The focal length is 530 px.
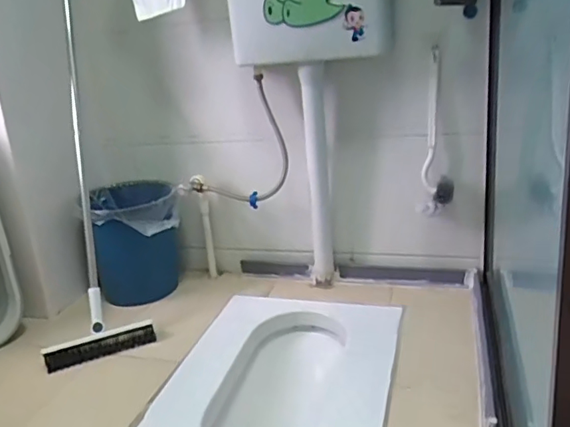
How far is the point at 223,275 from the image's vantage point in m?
1.47

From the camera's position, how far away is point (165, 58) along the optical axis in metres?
1.27

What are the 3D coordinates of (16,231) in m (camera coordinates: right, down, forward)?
(-0.645, 0.044, 1.256)

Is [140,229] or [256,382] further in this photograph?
[140,229]

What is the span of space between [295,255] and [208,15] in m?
0.63

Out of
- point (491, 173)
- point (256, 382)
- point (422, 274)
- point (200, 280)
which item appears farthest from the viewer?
point (200, 280)

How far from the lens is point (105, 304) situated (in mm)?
1348

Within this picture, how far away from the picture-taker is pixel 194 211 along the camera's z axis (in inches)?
53.40

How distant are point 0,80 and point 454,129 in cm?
99.3

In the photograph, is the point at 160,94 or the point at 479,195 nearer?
the point at 479,195

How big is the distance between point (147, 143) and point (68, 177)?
267 millimetres

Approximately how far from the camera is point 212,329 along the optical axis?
1.20 m

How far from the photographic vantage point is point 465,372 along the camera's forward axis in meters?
0.98

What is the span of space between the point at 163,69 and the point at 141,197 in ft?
1.19

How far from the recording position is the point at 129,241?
127.2 centimetres

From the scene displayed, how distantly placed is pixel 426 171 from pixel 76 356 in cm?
87.4

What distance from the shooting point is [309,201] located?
1305 millimetres

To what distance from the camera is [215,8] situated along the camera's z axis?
3.645ft

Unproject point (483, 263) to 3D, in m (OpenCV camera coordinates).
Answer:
(0.477, 0.120, 1.280)

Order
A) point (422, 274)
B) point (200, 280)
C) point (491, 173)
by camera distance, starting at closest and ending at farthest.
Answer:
point (491, 173) < point (422, 274) < point (200, 280)

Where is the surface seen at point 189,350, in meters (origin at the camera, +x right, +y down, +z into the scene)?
(-0.200, 0.286, 1.112)

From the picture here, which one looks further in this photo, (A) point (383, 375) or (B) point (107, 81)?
(B) point (107, 81)

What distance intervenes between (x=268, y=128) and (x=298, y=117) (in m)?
0.10
